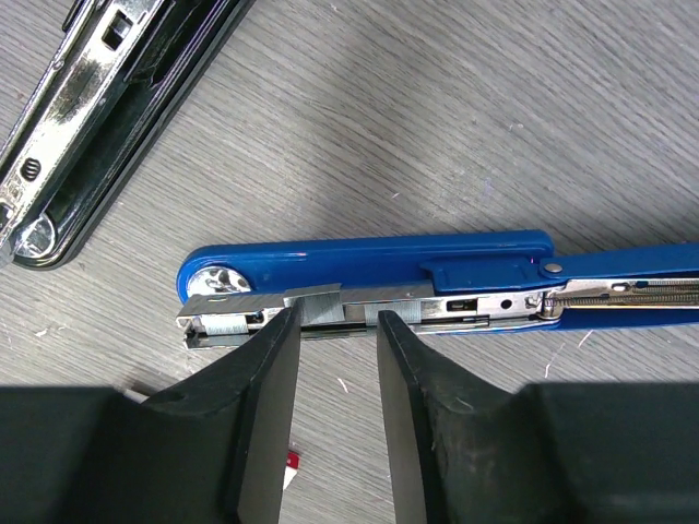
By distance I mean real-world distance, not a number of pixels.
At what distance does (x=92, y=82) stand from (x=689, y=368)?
10.18 inches

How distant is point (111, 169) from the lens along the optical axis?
6.21 inches

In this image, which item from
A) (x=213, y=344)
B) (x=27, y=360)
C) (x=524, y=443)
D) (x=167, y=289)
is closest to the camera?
(x=524, y=443)

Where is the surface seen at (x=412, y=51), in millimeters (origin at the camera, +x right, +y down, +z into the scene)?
(23, -71, 140)

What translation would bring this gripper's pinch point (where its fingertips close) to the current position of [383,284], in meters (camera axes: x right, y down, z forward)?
(0.017, -0.011, 0.010)

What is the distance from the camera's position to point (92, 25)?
11.8 centimetres

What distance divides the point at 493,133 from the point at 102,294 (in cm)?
17.9

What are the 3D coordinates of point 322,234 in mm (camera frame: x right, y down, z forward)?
(-8, -13, 173)

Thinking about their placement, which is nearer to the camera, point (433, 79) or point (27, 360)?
point (433, 79)

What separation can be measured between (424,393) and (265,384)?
1.27 inches

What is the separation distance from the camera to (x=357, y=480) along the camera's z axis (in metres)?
0.242

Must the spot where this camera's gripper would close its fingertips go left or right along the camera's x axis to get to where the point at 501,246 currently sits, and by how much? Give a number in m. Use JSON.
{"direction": "right", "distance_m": 0.061}

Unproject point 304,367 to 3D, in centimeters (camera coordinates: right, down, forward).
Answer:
(-1.9, 4.8, 20.6)

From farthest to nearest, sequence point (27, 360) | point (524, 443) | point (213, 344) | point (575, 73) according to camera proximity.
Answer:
point (27, 360) > point (213, 344) > point (575, 73) > point (524, 443)

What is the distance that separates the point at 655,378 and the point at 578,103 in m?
0.134

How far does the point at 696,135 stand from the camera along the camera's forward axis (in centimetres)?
14.5

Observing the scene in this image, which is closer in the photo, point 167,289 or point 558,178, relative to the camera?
point 558,178

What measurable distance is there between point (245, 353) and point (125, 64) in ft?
0.298

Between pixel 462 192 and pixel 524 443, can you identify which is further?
pixel 462 192

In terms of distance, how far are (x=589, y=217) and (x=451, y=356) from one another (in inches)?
3.23

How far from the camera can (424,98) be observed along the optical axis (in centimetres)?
14.7

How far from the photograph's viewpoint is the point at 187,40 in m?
0.135

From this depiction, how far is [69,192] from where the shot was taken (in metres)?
0.162

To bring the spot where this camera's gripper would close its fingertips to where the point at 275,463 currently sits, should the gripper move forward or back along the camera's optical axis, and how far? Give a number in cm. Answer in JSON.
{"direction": "back", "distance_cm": 5.0}

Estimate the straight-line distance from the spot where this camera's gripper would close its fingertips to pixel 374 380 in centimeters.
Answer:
7.0

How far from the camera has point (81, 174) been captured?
0.158 metres

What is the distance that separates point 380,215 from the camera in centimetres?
16.8
